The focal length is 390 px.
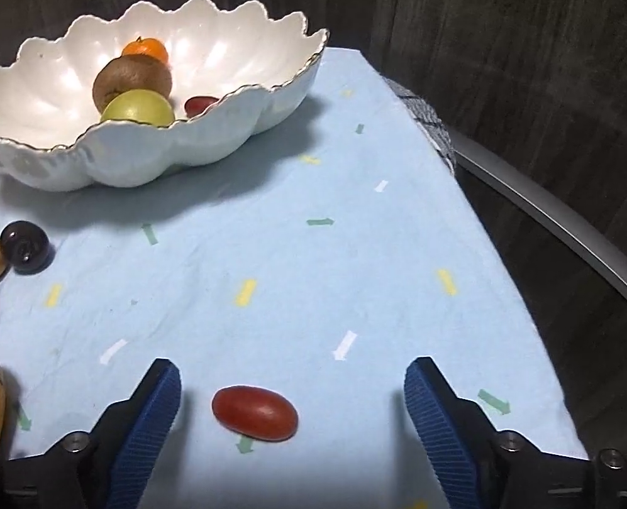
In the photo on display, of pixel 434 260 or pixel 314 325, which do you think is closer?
pixel 314 325

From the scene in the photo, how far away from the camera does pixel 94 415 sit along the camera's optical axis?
0.120m

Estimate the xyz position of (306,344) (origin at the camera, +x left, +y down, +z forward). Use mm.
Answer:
(3, 36, 153)

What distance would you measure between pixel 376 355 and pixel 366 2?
0.426m

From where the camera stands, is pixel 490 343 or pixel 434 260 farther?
pixel 434 260

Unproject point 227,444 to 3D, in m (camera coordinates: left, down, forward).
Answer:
(0.029, 0.066, 0.121)

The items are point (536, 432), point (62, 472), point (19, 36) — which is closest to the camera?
point (62, 472)

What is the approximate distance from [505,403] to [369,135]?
0.201m

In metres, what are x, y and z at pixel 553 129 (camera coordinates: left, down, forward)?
(-0.230, -0.119, 0.305)

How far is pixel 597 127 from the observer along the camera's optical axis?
0.266 m

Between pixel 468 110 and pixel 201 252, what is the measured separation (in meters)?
0.330

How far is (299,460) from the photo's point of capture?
12.0cm

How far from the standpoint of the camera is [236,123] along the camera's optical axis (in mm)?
178

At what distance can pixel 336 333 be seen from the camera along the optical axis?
157mm

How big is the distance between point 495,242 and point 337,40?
328 mm

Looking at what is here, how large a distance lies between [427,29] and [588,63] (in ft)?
0.589

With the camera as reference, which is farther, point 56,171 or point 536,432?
point 56,171

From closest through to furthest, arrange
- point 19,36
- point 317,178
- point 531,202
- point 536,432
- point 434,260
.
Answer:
point 536,432 < point 434,260 < point 317,178 < point 531,202 < point 19,36

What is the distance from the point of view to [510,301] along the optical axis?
16.9 cm

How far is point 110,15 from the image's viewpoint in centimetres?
47.5

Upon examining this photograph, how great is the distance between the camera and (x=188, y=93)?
29.7cm

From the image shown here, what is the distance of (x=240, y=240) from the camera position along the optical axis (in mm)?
190

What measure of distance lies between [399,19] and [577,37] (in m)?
0.206
